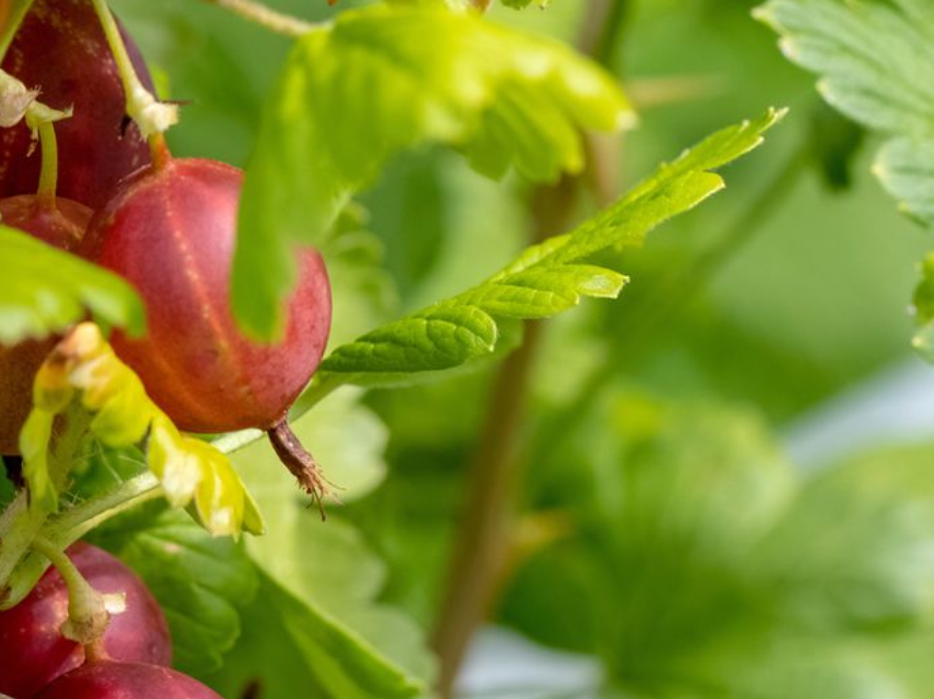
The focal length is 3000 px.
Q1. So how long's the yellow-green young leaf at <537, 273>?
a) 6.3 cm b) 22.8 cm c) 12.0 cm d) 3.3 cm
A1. d

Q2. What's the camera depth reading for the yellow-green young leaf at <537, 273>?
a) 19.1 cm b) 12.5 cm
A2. a

